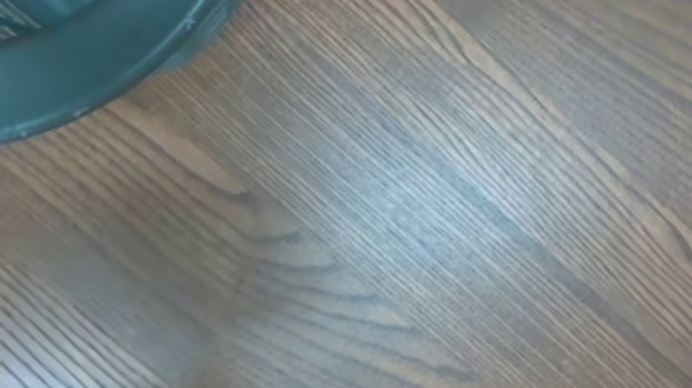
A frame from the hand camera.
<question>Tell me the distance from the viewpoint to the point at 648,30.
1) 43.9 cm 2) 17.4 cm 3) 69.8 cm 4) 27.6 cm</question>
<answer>1</answer>
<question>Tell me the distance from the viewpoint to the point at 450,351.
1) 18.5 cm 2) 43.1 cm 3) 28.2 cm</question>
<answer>2</answer>
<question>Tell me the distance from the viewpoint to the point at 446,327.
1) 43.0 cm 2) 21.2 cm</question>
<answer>1</answer>
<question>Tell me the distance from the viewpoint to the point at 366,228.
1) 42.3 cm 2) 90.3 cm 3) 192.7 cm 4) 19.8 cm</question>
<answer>1</answer>
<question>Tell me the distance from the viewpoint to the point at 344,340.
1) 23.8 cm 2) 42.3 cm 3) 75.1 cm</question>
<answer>2</answer>
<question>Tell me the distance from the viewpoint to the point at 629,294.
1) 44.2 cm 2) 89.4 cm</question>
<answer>1</answer>
